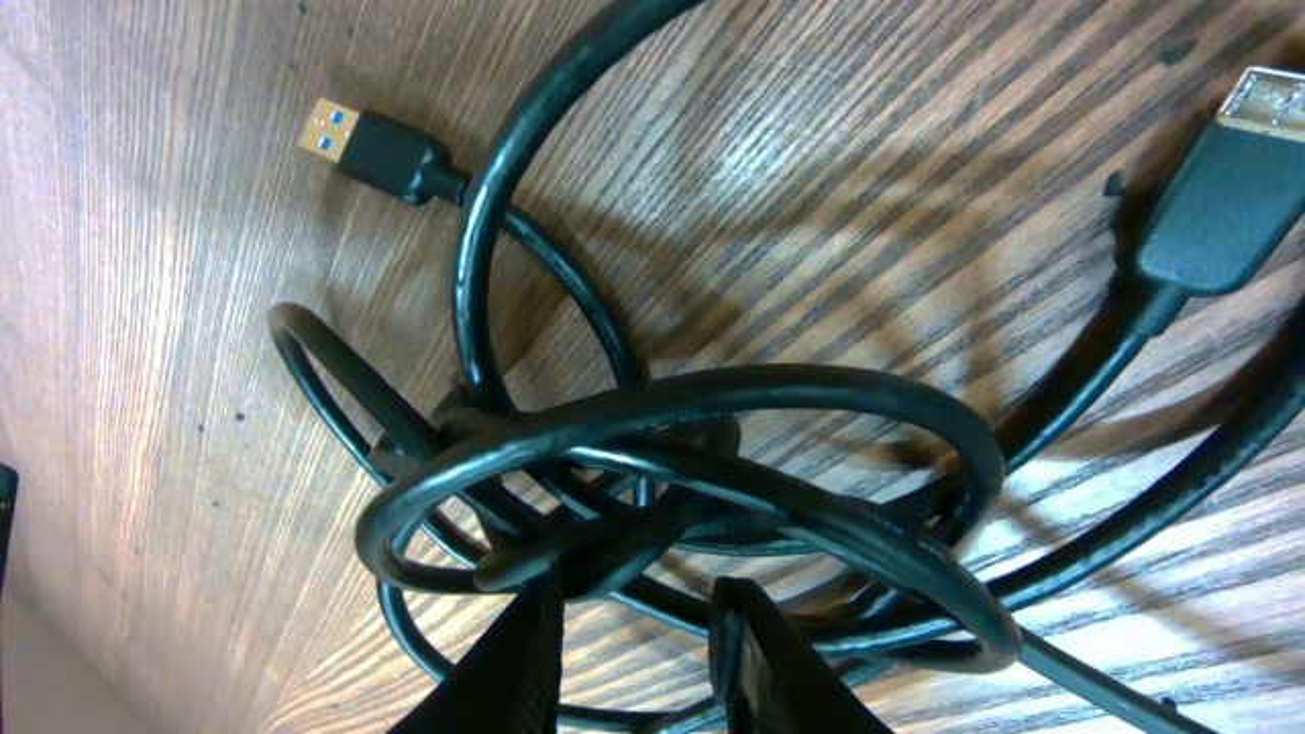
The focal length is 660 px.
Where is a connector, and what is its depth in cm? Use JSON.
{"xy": [388, 153], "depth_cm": 13.8}
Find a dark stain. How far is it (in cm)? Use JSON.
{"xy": [1171, 58], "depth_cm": 8.3}
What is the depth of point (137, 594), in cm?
41.3
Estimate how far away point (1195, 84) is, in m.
0.083
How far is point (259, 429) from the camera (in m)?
0.238
